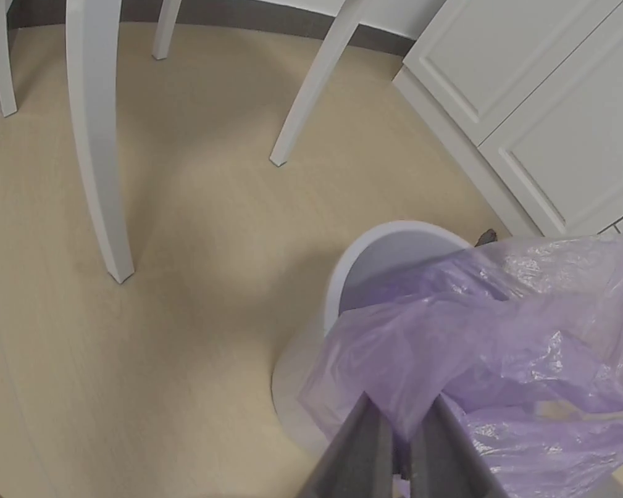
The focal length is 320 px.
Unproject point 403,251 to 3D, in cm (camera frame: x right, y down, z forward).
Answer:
(9.1, 0.3, 31.1)

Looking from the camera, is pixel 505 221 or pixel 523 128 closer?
pixel 523 128

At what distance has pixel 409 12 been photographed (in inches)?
37.78

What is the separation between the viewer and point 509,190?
30.29 inches

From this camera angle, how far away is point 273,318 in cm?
45.4

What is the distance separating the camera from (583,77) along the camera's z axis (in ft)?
1.681

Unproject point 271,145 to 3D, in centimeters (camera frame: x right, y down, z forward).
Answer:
(-8.2, -19.9, 62.0)

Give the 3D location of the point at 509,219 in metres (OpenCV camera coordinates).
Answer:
(0.562, -0.077, 0.800)

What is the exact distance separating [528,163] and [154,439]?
94.0 centimetres

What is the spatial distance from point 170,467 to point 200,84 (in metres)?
0.655

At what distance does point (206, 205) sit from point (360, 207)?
291 millimetres

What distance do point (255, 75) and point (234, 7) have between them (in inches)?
9.24

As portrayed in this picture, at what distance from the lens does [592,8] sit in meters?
0.430

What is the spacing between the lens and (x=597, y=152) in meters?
0.543

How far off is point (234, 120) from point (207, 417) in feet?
1.682

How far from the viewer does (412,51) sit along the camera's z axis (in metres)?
0.881

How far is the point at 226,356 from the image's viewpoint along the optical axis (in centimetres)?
40.6

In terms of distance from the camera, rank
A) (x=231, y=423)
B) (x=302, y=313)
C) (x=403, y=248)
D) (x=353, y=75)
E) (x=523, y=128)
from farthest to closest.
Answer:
(x=353, y=75), (x=523, y=128), (x=302, y=313), (x=231, y=423), (x=403, y=248)

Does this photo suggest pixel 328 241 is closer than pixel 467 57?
Yes

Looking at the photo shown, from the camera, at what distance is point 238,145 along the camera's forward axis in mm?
587

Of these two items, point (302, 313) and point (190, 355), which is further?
point (302, 313)

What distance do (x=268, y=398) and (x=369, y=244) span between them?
259 millimetres

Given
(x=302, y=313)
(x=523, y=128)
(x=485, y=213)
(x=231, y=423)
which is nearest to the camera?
(x=231, y=423)
